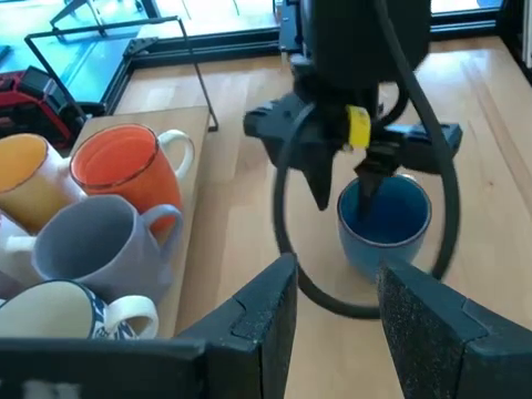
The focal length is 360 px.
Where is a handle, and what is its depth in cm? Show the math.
Position in the image: (133, 306)
Edges: (108, 309), (157, 321)
Size in the image = √((157 − 108)² + (321 − 309)²) = 50 px
Physical size ≈ 3.9 cm
Depth = focal length × physical size ÷ size in the image = 360 × 3.9 ÷ 50 = 28.1 cm
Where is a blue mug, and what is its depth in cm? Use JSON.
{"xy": [384, 234], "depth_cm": 39.5}
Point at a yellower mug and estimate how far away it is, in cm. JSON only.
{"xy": [14, 176], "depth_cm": 37.4}
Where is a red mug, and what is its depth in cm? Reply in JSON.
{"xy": [120, 165], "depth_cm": 37.4}
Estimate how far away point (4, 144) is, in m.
0.38
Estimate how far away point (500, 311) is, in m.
0.37
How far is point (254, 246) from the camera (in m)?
0.45
